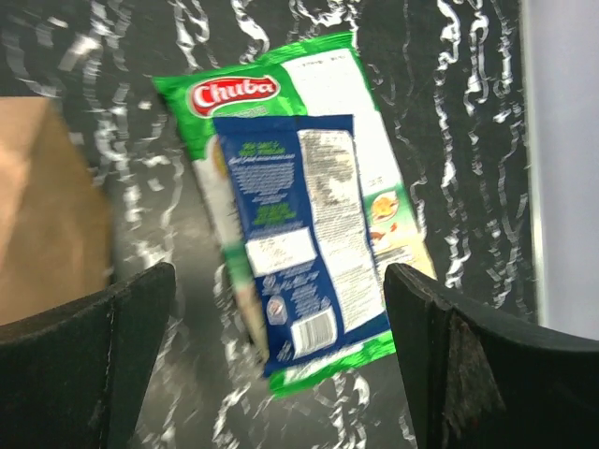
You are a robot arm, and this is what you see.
Input: The point at x=382, y=35 nearer to the lens than the point at x=47, y=54? Return JSON.
Output: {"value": false}
Input: The point at x=564, y=42 nearer to the lens than the point at x=212, y=260? Return JSON.
Output: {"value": false}
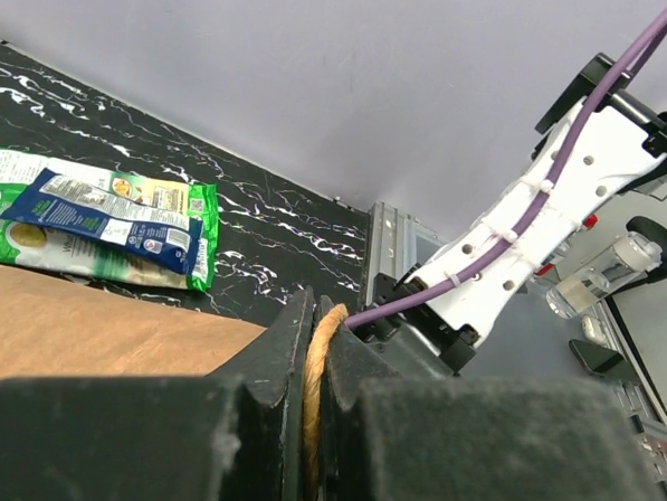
Input: The point at x=567, y=114 nearer to the lens than the point at x=283, y=158? Return JSON.
Output: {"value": true}
Input: The point at x=501, y=237 nearer to the lens than the point at x=383, y=63? Return JSON.
Output: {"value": true}
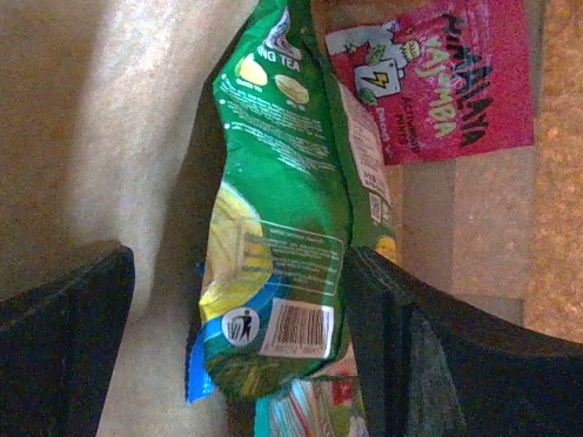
Input: The point at x=493, y=296 nearer to the lens than the point at x=521, y=100? Return JSON.
Output: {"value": false}
Input: The point at x=509, y=156 nearer to the lens than the point at x=209, y=133? Return JSON.
Output: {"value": false}
